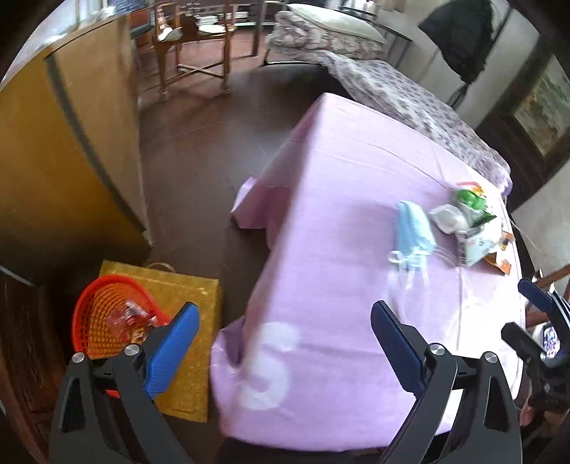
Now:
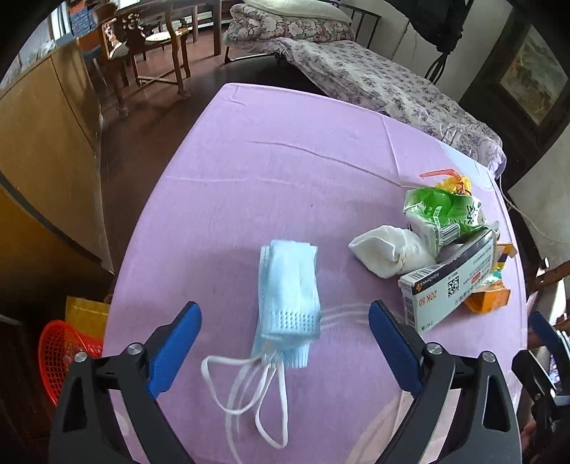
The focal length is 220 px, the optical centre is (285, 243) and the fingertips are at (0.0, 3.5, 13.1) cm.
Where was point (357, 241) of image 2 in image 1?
[434, 211]
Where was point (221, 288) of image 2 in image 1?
[374, 225]
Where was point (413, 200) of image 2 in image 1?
[457, 195]
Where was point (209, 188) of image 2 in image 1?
[351, 166]
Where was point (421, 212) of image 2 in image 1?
[462, 202]
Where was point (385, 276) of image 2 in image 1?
[447, 232]
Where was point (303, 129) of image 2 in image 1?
[391, 142]
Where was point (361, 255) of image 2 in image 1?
[436, 219]
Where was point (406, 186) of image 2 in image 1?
[450, 189]
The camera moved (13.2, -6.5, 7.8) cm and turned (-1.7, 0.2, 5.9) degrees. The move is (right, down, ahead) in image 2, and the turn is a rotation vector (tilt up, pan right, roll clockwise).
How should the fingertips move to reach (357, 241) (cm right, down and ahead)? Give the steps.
In image 1: (434, 211)
Lens distortion: too large to triangulate
Estimated depth ≈ 15.3 cm
Right of the camera ≈ 5.2 cm
Down from the camera ≈ -0.1 cm
From the fingertips = (right, down, depth) - fingertips = (5.2, -0.1, 15.3) - (0.0, 3.5, 13.1) = (5.2, -3.6, 2.2) cm
If I closed now, would that point be between the fingertips? no
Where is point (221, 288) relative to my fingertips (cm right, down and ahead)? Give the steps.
In image 1: (374, 225)
Lens distortion: too large to triangulate
Estimated depth ≈ 13.8 cm
Right of the camera ≈ -4.2 cm
Down from the camera ≈ 3.0 cm
From the fingertips = (right, down, depth) - fingertips = (-4.2, 3.0, 13.8) - (0.0, 3.5, 13.1) = (-4.2, -0.5, 0.7) cm
If I closed now, would that point be between the fingertips? maybe
